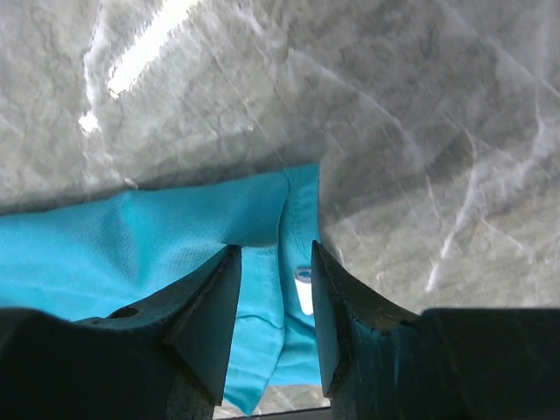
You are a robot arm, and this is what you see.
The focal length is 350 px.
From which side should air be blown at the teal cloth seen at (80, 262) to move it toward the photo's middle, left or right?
Left

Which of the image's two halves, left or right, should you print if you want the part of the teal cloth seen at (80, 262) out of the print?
Right

